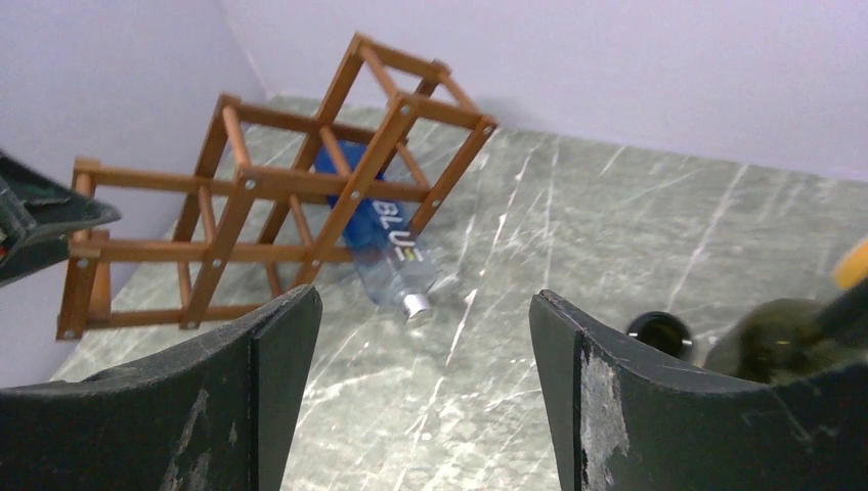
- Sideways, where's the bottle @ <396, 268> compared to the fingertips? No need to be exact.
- left: 0.04 metres
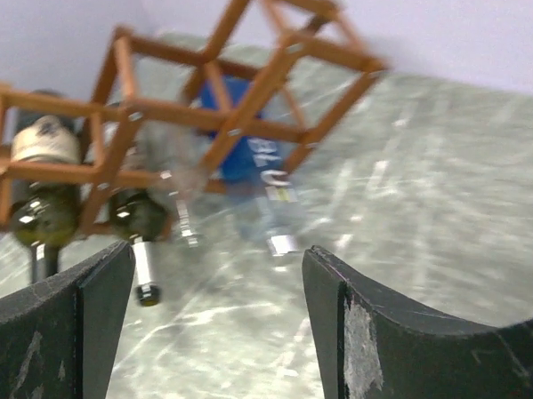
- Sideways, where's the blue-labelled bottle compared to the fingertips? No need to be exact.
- right: 0.03 metres
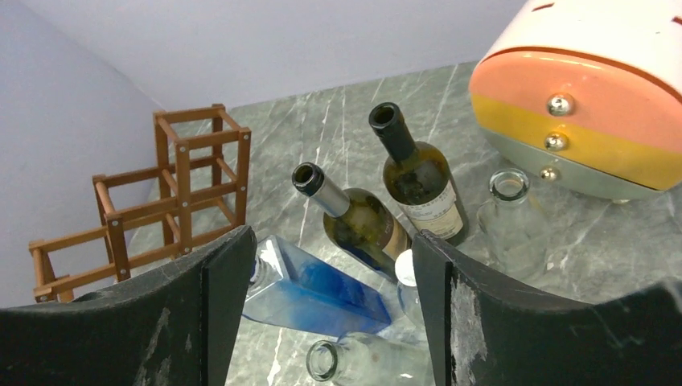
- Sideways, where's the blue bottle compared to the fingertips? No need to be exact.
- left: 0.03 metres
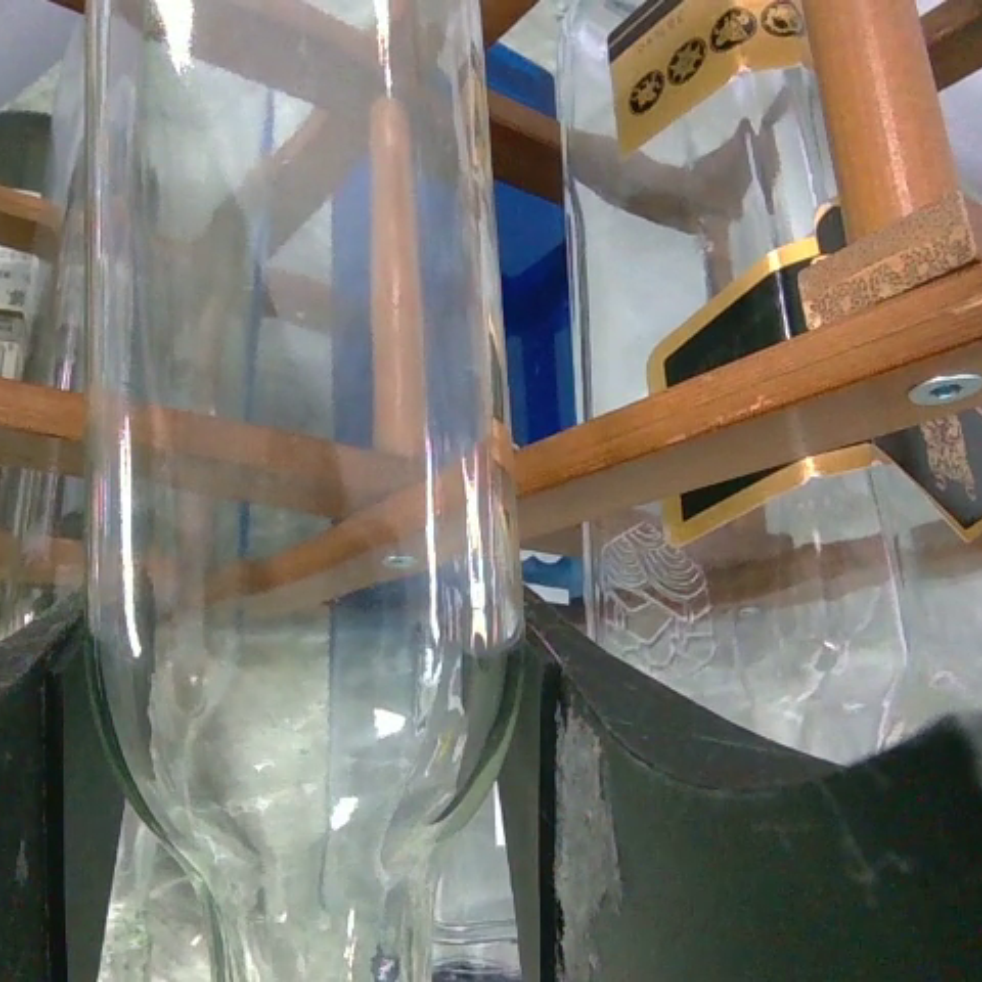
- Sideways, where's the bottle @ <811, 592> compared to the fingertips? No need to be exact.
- right: 0.08 metres
